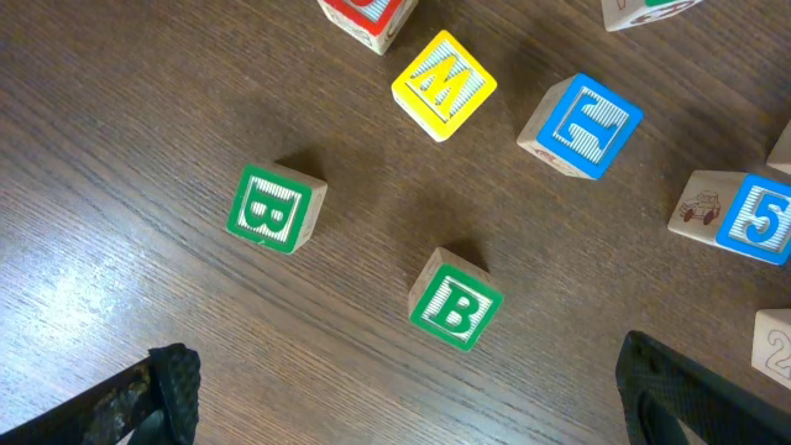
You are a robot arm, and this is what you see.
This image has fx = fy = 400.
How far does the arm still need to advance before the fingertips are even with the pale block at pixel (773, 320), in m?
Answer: 0.076
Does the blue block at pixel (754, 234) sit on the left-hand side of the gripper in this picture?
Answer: no
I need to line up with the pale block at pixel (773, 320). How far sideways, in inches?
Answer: 6.9 to the right
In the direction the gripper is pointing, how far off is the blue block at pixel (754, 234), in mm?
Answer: 68
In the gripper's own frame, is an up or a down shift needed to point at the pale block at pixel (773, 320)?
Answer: down
